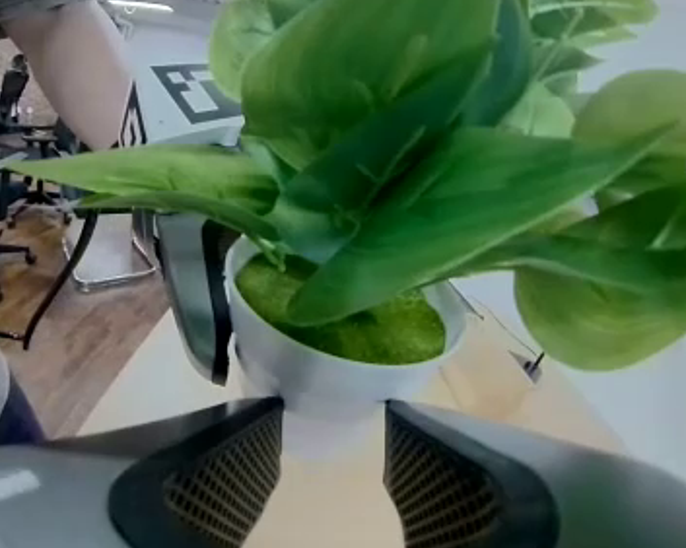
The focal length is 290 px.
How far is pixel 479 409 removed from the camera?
422 mm

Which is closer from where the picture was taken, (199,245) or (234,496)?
(234,496)

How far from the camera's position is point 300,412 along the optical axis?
111 mm

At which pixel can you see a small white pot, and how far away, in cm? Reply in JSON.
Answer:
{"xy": [331, 364], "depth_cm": 9.6}

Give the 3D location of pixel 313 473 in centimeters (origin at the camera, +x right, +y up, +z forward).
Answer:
(-3.0, -21.3, 28.0)

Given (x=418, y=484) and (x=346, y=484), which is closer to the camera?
(x=418, y=484)

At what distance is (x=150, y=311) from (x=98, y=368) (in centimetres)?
43.1

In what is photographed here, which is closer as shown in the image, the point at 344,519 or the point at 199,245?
the point at 199,245

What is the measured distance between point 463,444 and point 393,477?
0.142ft

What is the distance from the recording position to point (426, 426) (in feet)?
0.284

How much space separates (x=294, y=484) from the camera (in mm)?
260

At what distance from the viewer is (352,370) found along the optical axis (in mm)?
96

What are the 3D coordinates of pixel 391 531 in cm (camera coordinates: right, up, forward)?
(5.0, -26.0, 24.2)

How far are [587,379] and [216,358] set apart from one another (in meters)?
0.891

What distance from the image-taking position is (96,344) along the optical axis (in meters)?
0.988

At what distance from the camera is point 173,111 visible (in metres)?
0.126

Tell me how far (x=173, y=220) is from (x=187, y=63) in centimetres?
10.8

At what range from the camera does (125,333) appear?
1.114m
